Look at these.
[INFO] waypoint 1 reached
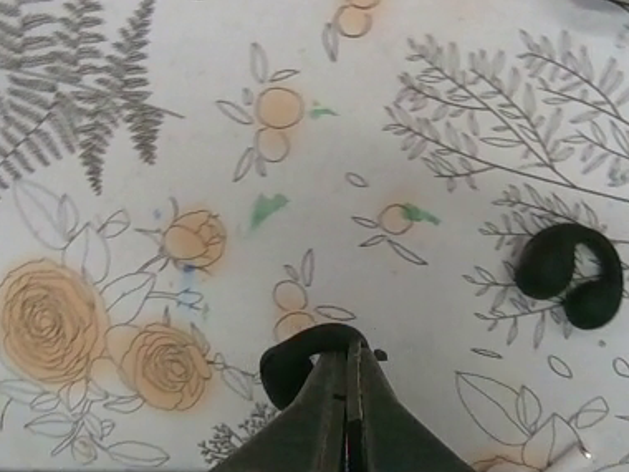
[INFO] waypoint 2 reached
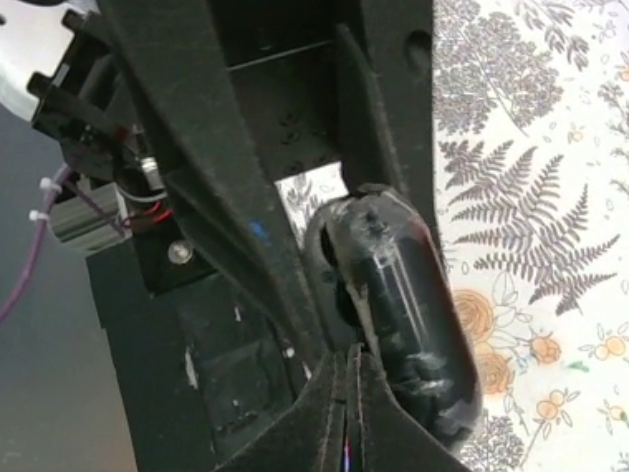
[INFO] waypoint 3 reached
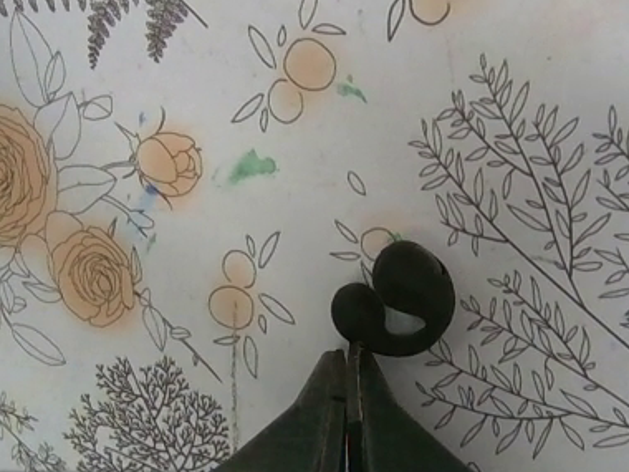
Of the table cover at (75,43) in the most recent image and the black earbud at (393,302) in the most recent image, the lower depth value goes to the black earbud.
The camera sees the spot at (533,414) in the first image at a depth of 16.5 centimetres.
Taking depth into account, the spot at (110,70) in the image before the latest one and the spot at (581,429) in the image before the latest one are 36.4 centimetres apart.
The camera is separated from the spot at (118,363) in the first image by 19.8 centimetres.
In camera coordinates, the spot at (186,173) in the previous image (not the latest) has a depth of 18.2 centimetres.
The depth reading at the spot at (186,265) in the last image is 16.7 centimetres.
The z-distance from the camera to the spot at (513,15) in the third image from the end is 15.9 centimetres.
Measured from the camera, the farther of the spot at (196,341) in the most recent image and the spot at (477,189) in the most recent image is the spot at (196,341) in the most recent image.
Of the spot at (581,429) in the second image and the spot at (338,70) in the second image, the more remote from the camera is the spot at (581,429) in the second image.
